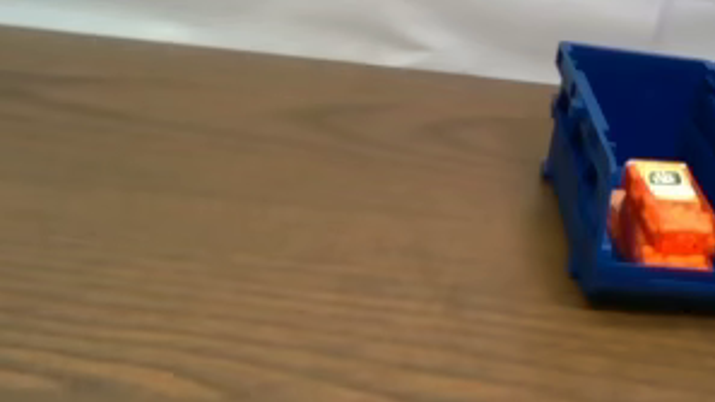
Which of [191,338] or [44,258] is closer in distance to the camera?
[191,338]

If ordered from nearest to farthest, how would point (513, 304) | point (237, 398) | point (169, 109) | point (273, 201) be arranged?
point (237, 398)
point (513, 304)
point (273, 201)
point (169, 109)

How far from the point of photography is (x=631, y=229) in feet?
1.24

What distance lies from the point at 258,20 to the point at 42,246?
0.833 feet

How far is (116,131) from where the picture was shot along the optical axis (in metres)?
0.49

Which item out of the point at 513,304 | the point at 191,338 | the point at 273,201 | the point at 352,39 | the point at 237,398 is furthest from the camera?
the point at 352,39

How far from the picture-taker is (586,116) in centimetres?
38.0

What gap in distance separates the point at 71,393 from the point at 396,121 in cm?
28.3

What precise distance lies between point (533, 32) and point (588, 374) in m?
0.31

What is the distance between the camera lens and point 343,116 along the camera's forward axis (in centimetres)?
52.9

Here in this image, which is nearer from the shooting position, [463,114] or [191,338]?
[191,338]

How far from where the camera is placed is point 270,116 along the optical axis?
20.51 inches

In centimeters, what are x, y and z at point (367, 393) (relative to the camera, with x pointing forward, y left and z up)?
(32.5, -0.5, -8.0)

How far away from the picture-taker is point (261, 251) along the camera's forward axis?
0.40 metres

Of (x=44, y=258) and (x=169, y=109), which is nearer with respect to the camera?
(x=44, y=258)

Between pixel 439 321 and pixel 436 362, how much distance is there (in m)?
0.03

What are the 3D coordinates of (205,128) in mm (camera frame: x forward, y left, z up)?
(502, 91, 45)

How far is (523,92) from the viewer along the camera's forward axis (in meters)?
0.59

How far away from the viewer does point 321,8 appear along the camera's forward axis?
0.57m

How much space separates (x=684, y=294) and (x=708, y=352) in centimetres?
2.9

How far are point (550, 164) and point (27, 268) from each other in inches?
11.17

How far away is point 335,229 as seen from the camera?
0.42 meters

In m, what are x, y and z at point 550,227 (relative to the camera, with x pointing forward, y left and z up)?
(0.435, -0.110, -0.015)
